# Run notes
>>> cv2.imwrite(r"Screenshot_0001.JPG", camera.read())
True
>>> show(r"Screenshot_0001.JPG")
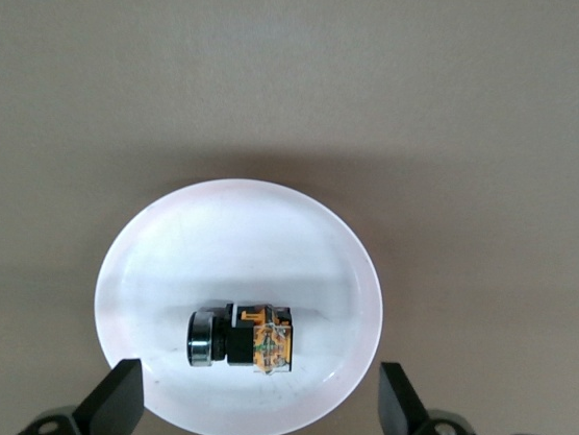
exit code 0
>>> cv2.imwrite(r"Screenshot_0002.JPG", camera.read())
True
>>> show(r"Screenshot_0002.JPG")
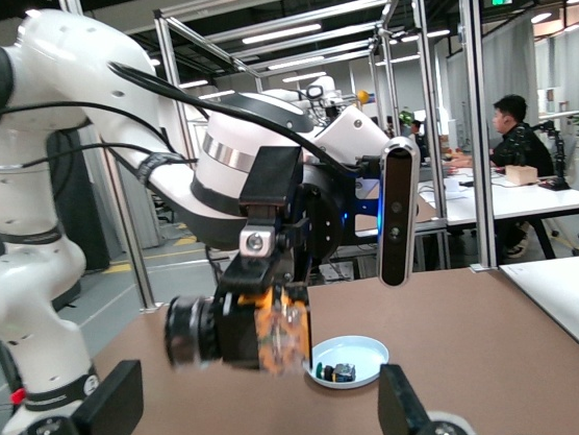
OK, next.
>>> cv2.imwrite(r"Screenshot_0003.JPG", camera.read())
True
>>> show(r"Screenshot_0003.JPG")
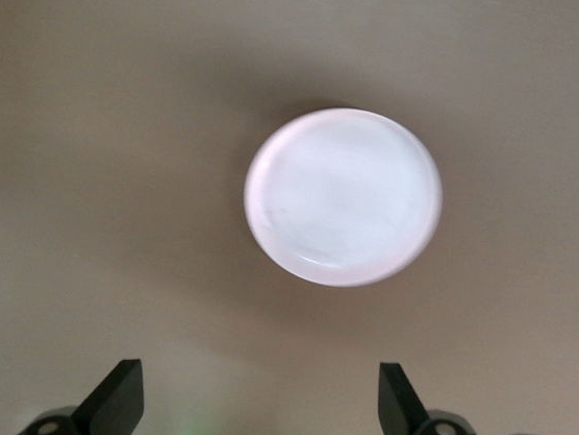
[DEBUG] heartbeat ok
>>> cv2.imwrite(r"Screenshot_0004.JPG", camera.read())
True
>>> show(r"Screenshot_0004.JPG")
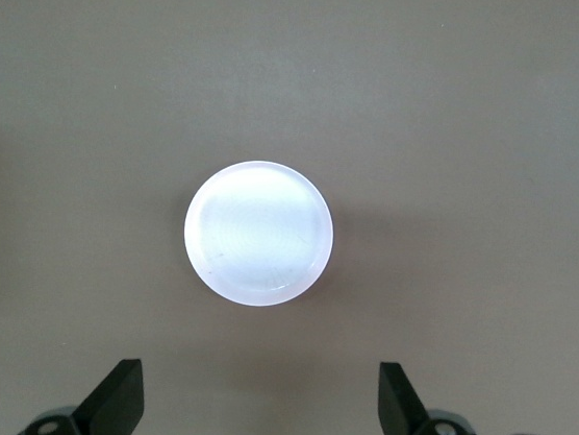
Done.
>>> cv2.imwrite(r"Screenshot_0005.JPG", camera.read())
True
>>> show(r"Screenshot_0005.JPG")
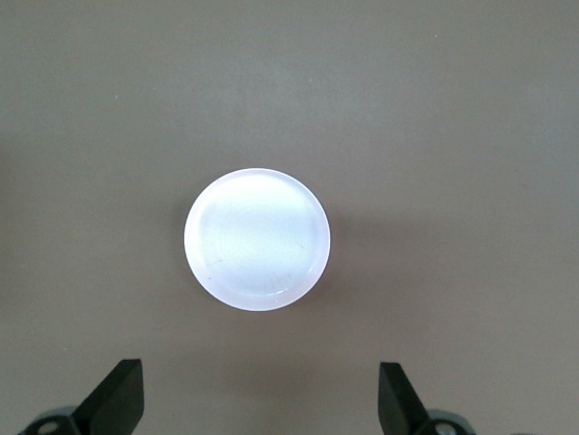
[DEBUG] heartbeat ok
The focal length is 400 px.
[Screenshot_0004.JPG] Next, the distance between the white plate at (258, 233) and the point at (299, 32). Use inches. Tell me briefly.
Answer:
~9.7 inches
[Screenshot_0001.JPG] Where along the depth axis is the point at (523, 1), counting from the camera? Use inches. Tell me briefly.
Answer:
Depth: 9.2 inches.
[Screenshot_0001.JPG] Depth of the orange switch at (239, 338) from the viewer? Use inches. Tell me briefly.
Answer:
Close to 9.8 inches.
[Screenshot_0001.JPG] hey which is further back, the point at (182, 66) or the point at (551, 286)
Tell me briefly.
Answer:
the point at (551, 286)
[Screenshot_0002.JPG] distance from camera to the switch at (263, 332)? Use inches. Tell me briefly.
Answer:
About 10.3 inches.
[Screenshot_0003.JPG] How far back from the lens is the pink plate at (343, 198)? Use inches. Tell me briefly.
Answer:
Roughly 16.1 inches from the viewpoint.
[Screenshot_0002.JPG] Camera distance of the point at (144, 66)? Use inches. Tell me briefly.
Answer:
Around 20.7 inches.
